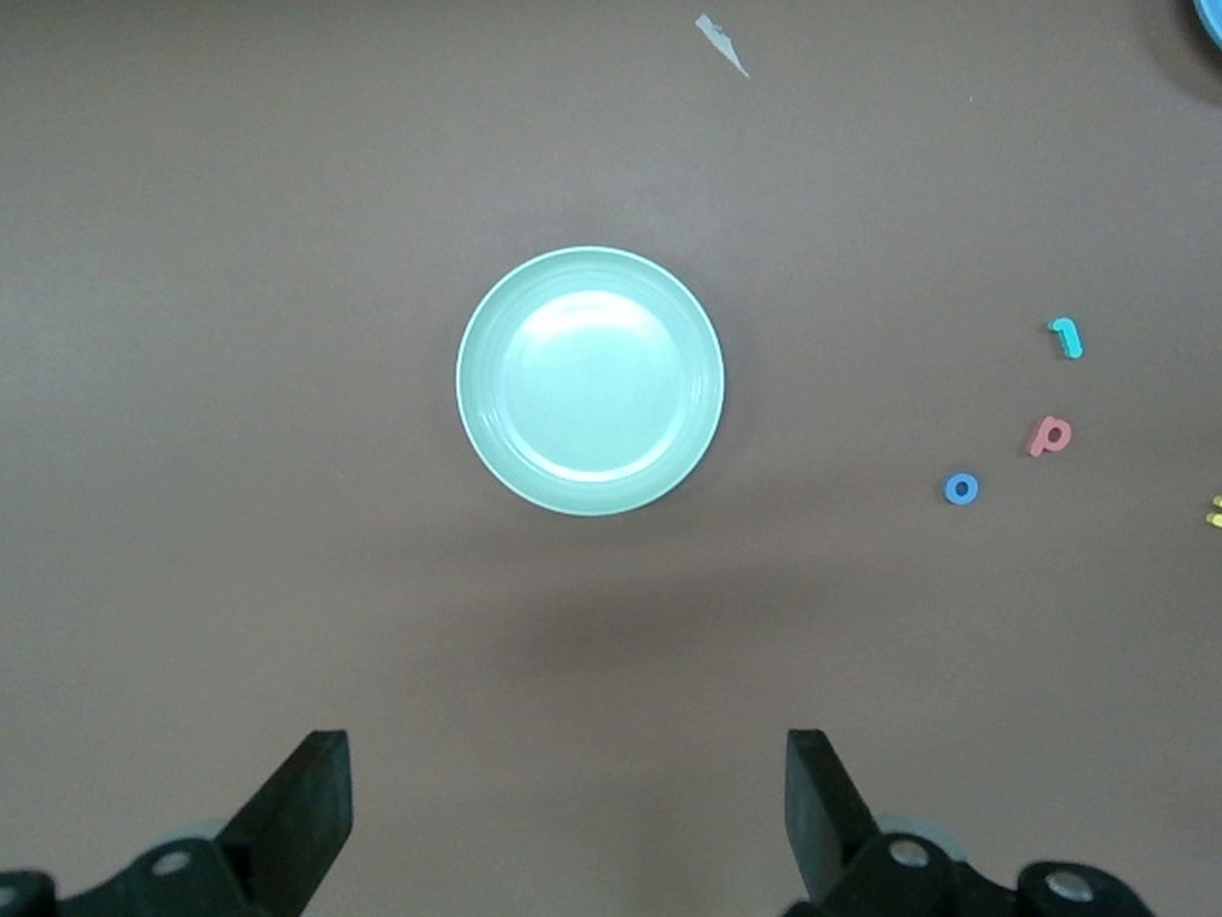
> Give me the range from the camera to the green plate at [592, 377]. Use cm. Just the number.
56.3
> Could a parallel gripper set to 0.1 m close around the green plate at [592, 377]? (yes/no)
No
